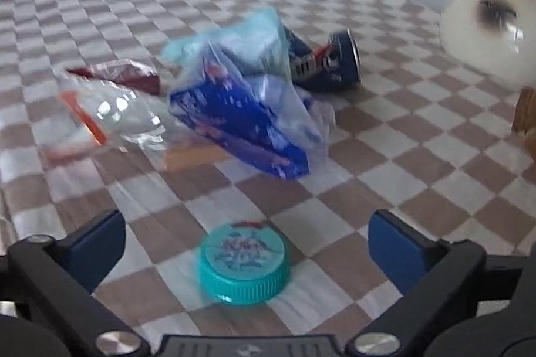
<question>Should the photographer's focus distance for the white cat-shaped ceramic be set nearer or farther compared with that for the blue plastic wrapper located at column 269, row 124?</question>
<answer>Farther.</answer>
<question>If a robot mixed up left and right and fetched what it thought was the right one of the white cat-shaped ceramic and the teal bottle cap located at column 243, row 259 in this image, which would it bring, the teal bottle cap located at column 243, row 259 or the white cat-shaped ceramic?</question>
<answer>The teal bottle cap.</answer>
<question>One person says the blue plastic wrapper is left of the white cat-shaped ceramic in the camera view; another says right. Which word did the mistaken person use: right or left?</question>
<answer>Right.</answer>
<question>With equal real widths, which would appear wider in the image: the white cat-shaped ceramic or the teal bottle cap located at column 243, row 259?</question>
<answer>The teal bottle cap.</answer>
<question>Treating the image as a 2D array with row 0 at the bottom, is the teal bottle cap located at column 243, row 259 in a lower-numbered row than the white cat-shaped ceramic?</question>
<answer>Yes.</answer>
